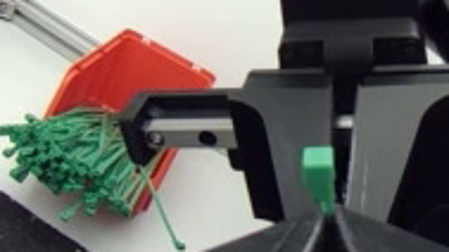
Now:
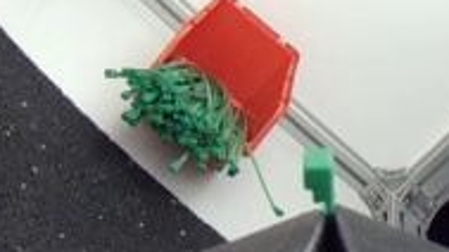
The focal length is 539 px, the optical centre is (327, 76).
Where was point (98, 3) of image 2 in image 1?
[13, 68]
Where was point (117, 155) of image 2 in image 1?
[17, 213]
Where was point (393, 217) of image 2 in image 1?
hidden
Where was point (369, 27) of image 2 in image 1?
hidden
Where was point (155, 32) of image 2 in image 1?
hidden
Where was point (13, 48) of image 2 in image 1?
out of view
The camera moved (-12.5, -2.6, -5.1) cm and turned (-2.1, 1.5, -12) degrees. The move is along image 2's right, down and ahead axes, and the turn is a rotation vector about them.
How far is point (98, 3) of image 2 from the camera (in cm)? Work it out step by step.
Match in image 1: (13, 68)
Lens distortion: too large to triangulate
Depth ≈ 71.4 cm
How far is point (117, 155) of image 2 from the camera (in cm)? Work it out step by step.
Match in image 1: (17, 213)
Lens distortion: too large to triangulate
Depth ≈ 49.0 cm
